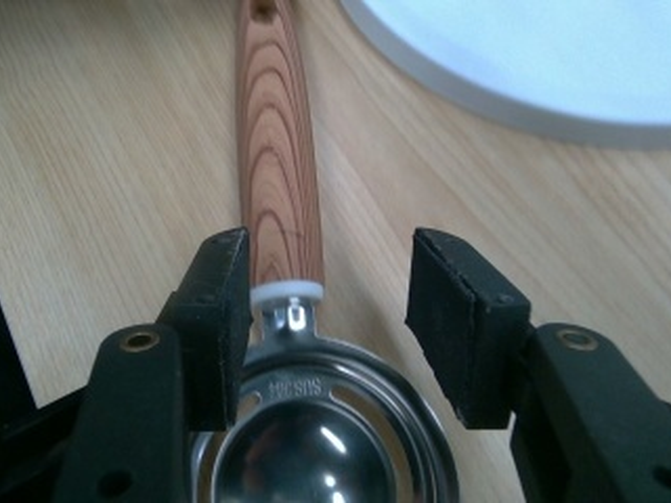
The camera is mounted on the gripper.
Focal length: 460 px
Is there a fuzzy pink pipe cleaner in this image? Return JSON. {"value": false}
What's the camera's distance to pixel [395, 288]? Answer in inches. Return JSON. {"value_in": 5.3}
